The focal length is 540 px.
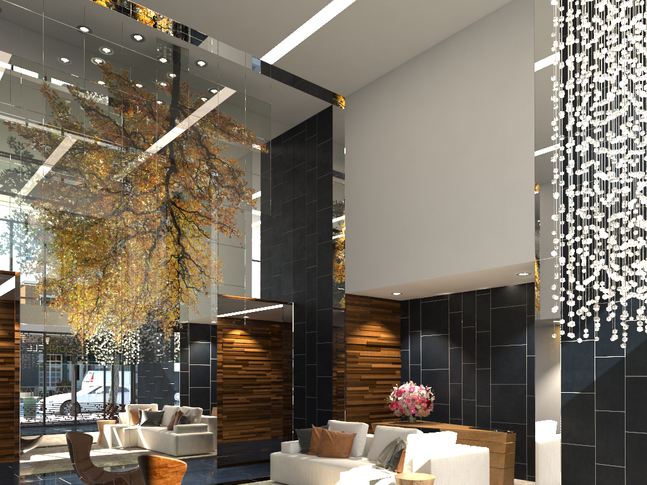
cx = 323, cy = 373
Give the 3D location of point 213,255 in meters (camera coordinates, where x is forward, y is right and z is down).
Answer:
(7.65, -1.55, -1.66)

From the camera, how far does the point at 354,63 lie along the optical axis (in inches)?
305

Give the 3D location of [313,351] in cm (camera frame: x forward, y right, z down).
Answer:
(929, -18, -37)

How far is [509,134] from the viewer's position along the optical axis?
6475mm

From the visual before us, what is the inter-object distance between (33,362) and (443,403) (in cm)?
597

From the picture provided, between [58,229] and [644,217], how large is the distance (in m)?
6.33

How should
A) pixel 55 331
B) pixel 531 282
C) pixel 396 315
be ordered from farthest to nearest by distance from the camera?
pixel 396 315 → pixel 531 282 → pixel 55 331

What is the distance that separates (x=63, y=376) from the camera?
7234 mm

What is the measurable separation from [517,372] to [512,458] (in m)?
1.35

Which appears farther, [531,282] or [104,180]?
[531,282]

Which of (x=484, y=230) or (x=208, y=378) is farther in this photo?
(x=208, y=378)

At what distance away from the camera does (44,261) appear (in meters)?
6.25

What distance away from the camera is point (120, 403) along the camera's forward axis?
7.73 metres

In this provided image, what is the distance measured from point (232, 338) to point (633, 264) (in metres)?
9.06

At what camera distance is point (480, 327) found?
826cm

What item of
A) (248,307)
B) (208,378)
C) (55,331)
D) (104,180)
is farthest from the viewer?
(248,307)

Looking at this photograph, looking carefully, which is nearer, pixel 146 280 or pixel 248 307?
pixel 146 280

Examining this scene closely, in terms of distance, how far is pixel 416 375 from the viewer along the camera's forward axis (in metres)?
9.21

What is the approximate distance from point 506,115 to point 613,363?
3.22m

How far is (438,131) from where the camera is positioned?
23.9 ft

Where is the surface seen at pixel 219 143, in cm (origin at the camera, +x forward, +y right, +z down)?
(773, -147, -327)

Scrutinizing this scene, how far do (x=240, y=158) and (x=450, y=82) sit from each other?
3060 mm

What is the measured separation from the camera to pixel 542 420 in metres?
6.15
